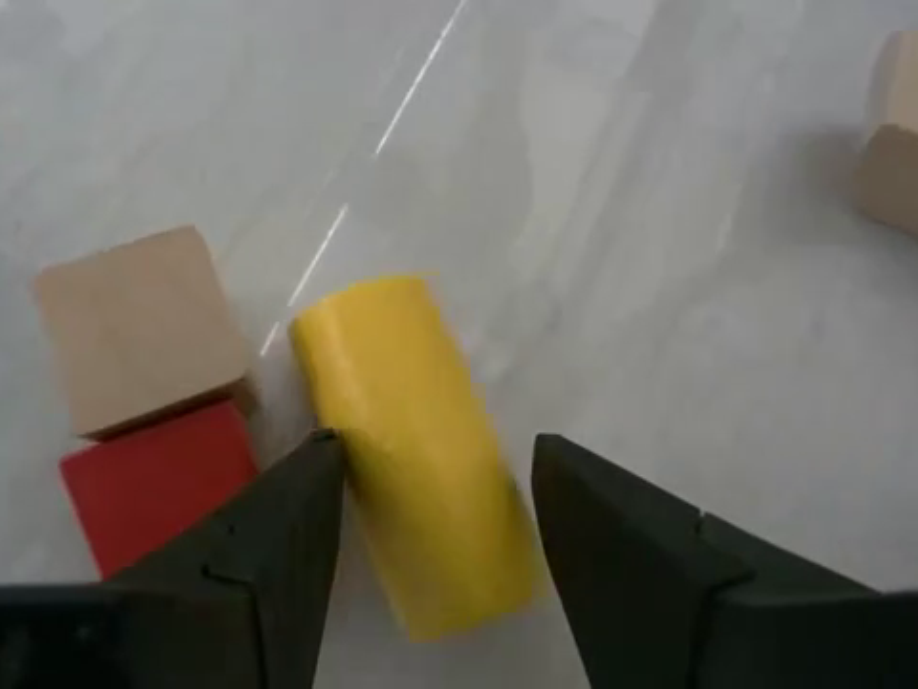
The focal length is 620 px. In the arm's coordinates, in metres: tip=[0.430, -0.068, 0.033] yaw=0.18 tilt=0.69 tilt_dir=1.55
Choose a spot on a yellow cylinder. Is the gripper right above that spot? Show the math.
Yellow cylinder: pixel (410, 477)
Where the gripper would land: (441, 458)
Error right in the picture ~ -0.007 m
Error up in the picture ~ -0.004 m
Picture right, in the arm's axes = (cos(yaw), sin(yaw)) = (cos(0.18), sin(0.18)) = (0.984, 0.179)
Picture up, in the arm's axes = (-sin(yaw), cos(yaw)) = (-0.179, 0.984)
Move = error right * picture right + error up * picture up = -0.007 * (0.984, 0.179) + (-0.004) * (-0.179, 0.984) = (-0.006, -0.005) m
Goal = tip + move = (0.430, -0.068) + (-0.006, -0.005) = (0.424, -0.073) m
Distance to move = sqrt((-0.006)**2 + (-0.005)**2) = 0.008 m
Lined up (within 0.02 m)? 0.008 < 0.02, so yes
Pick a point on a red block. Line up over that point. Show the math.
Red block: pixel (159, 487)
Where the gripper would land: (441, 458)
Error right in the picture ~ -0.047 m
Error up in the picture ~ -0.006 m
Picture right, in the arm's axes = (cos(yaw), sin(yaw)) = (cos(0.18), sin(0.18)) = (0.984, 0.179)
Picture up, in the arm's axes = (-sin(yaw), cos(yaw)) = (-0.179, 0.984)
Move = error right * picture right + error up * picture up = -0.047 * (0.984, 0.179) + (-0.006) * (-0.179, 0.984) = (-0.045, -0.014) m
Goal = tip + move = (0.430, -0.068) + (-0.045, -0.014) = (0.385, -0.082) m
Distance to move = sqrt((-0.045)**2 + (-0.014)**2) = 0.047 m
Lined up before moving (within 0.02 m)? 0.047 >= 0.02, so no
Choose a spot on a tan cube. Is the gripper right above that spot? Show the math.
Tan cube: pixel (140, 355)
Where the gripper would land: (441, 458)
Error right in the picture ~ -0.051 m
Error up in the picture ~ 0.014 m
Picture right, in the arm's axes = (cos(yaw), sin(yaw)) = (cos(0.18), sin(0.18)) = (0.984, 0.179)
Picture up, in the arm's axes = (-sin(yaw), cos(yaw)) = (-0.179, 0.984)
Move = error right * picture right + error up * picture up = -0.051 * (0.984, 0.179) + 0.014 * (-0.179, 0.984) = (-0.053, 0.005) m
Goal = tip + move = (0.430, -0.068) + (-0.053, 0.005) = (0.377, -0.063) m
Distance to move = sqrt((-0.053)**2 + 0.005**2) = 0.053 m
Lined up (within 0.02 m)? 0.053 >= 0.02, so no
